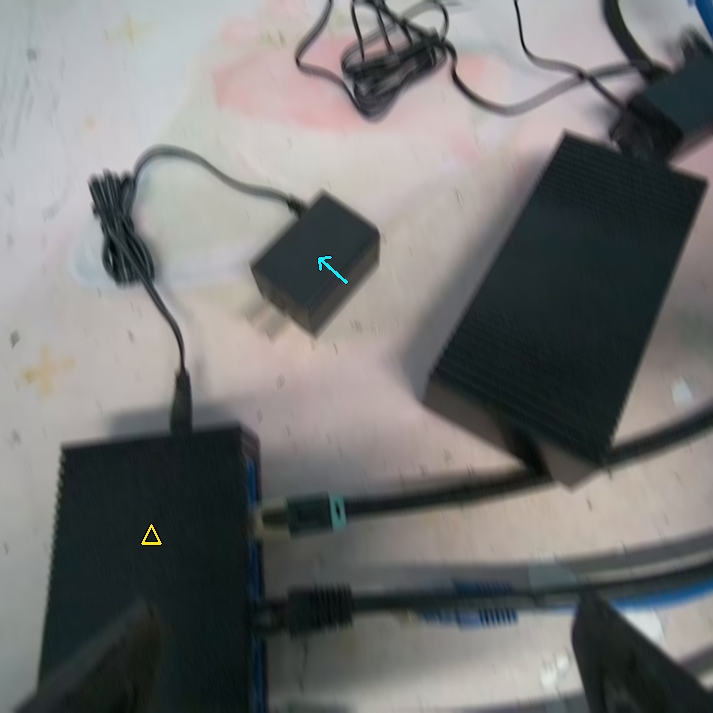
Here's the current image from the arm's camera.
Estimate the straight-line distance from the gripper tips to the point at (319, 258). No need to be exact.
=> I'd put it at 13 centimeters.
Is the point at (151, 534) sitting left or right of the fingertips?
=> I'd say left.
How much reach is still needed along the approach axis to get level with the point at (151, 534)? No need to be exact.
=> Looks like 4 centimeters.
